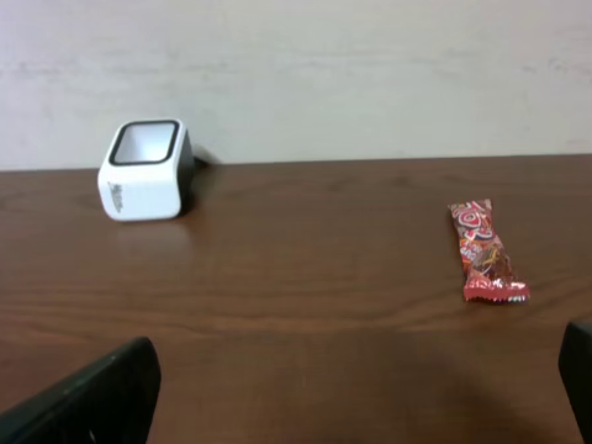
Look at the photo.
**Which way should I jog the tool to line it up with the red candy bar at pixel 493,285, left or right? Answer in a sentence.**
Relative to the end effector, the red candy bar at pixel 493,285 falls on the right.

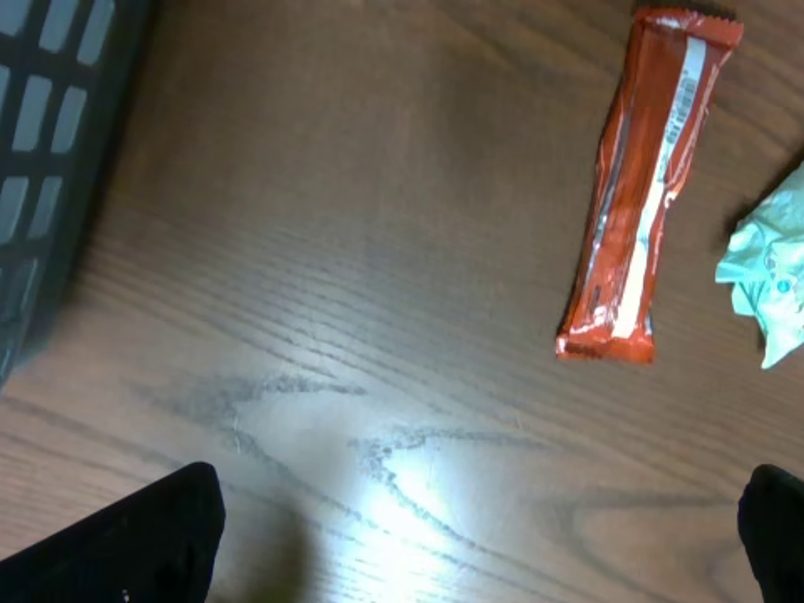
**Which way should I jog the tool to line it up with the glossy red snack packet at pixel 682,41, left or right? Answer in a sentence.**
Relative to the end effector, the glossy red snack packet at pixel 682,41 falls on the right.

